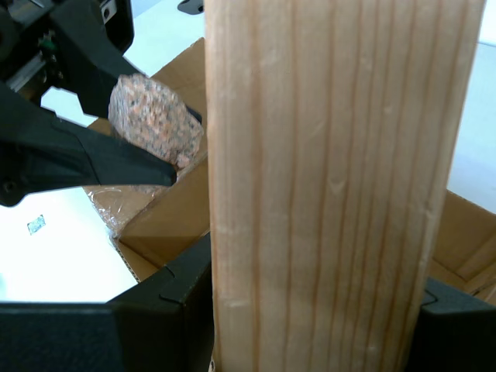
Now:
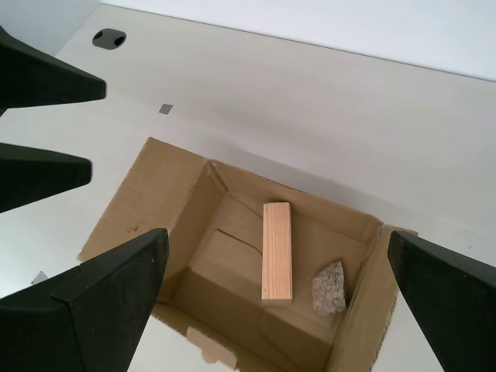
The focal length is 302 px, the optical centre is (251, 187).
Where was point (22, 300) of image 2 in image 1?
on the gripper
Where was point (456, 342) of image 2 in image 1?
on the gripper
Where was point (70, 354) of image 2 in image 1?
on the gripper
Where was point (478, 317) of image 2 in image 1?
on the gripper
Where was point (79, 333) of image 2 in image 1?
on the gripper
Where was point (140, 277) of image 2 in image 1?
on the gripper
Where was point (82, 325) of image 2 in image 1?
on the gripper
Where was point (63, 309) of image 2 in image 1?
on the gripper
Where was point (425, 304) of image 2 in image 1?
on the gripper
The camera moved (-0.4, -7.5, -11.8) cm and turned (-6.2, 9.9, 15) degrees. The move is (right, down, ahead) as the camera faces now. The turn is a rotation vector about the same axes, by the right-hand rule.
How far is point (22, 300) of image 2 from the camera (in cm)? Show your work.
Same point in image 1: it moves with the camera, so can't triangulate
Depth by eye ≈ 5.8 cm
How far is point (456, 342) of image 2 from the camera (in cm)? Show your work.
Same point in image 1: it moves with the camera, so can't triangulate
Depth by eye ≈ 7.5 cm
